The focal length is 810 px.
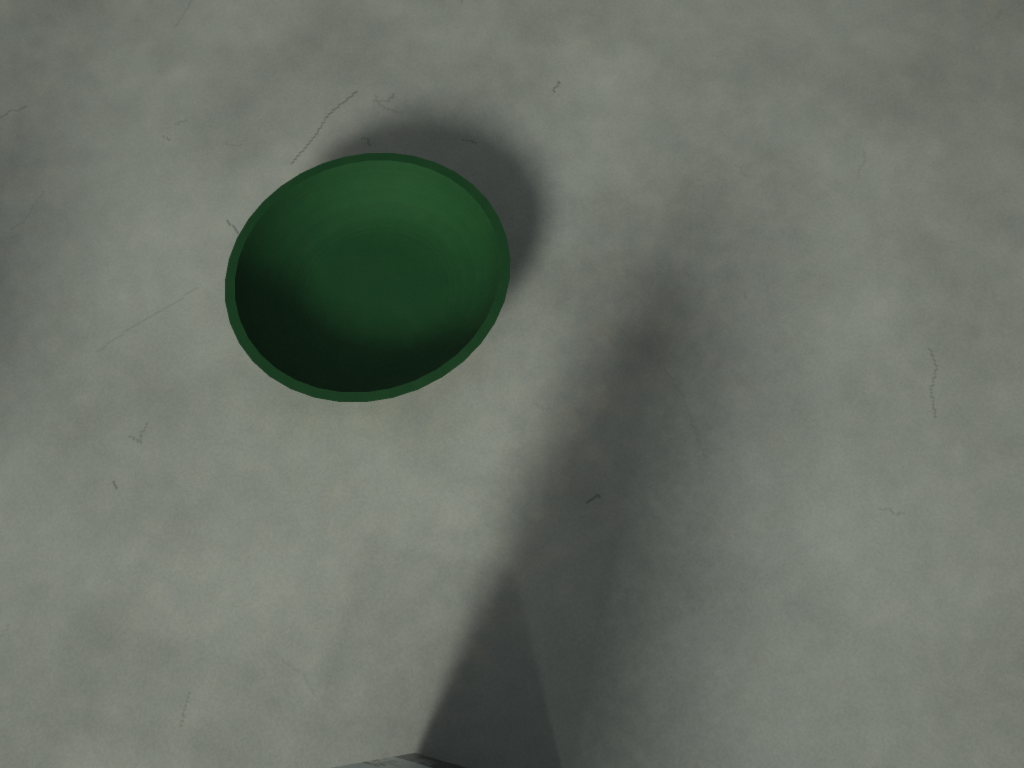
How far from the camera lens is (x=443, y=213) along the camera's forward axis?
261 mm

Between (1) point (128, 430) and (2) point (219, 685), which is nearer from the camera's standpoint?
(2) point (219, 685)

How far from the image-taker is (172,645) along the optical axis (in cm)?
22.2

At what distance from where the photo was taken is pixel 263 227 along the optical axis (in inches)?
10.01

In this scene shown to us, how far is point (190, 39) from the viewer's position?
309 millimetres

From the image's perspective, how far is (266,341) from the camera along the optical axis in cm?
24.2

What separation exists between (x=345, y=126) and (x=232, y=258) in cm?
7.3

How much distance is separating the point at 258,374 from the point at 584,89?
0.496 ft

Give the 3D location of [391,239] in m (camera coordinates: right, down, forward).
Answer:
(-0.039, -0.047, 0.265)

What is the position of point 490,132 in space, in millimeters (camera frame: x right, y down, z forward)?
(-8, -88, 285)

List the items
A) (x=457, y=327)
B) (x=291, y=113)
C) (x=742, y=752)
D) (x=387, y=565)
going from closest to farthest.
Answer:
(x=742, y=752) < (x=387, y=565) < (x=457, y=327) < (x=291, y=113)

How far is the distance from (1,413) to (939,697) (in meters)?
0.280

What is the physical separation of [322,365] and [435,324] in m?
0.036

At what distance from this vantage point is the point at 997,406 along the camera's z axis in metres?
0.237

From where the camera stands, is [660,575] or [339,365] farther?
[339,365]

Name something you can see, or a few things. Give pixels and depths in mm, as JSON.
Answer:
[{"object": "bowl", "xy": [367, 277], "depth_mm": 260}]

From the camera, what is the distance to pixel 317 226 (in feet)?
0.866

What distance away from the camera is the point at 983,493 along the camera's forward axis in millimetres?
228
